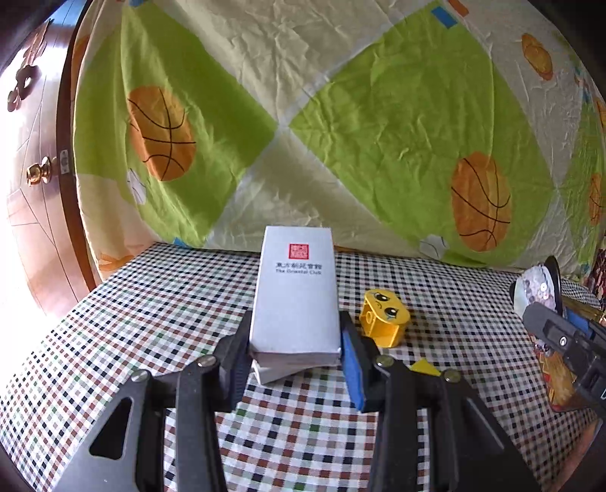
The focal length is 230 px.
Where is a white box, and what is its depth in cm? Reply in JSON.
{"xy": [295, 333], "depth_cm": 9.7}
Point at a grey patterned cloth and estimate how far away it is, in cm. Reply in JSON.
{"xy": [295, 434], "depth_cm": 13.1}
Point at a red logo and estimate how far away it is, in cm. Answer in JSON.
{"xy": [297, 251], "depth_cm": 12.7}
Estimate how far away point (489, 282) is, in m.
0.310
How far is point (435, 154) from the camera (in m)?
0.254
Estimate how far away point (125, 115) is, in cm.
25.1
